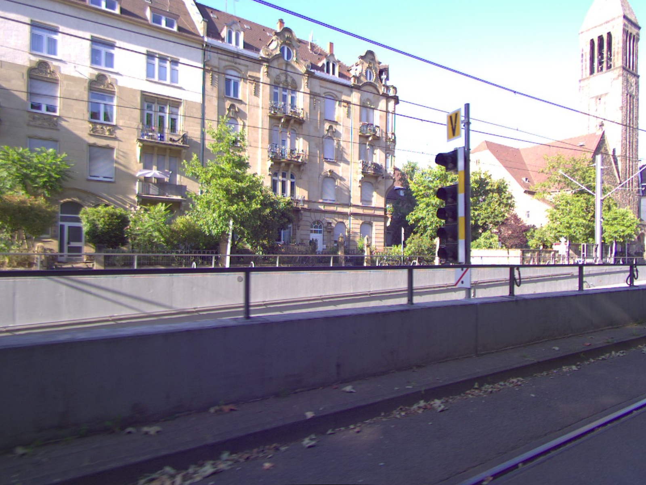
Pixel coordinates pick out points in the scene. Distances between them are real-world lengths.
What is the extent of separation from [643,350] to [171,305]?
33.0 feet

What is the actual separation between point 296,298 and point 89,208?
17160mm

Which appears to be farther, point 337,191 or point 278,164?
point 337,191

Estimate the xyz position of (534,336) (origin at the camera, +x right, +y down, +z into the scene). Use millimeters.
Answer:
(3075, 1307, 5687)

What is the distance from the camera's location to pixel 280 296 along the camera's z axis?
1240 cm

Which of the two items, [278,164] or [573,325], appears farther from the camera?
[278,164]

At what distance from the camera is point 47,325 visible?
9259mm

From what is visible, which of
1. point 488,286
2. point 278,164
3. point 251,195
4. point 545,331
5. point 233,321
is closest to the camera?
point 545,331

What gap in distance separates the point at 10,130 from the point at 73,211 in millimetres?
5433

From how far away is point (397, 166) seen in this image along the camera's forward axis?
60540 millimetres

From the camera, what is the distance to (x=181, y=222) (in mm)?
23750

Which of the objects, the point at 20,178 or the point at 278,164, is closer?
the point at 20,178

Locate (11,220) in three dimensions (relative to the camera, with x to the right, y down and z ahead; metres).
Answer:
(-14.76, -0.99, 19.26)

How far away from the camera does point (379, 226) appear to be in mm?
38795

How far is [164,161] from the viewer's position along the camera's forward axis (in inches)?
1124

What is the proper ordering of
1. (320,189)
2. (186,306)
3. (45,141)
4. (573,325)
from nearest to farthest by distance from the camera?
(573,325) < (186,306) < (45,141) < (320,189)

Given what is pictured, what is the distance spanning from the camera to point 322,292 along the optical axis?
43.0 ft

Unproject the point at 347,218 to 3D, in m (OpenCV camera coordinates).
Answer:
(2.27, -2.15, 36.84)

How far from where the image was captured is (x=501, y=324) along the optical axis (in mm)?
5339

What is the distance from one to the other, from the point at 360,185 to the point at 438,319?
3360cm

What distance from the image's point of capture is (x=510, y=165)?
6822 cm

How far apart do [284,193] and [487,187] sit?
31.0m

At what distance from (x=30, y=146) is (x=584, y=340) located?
2963cm
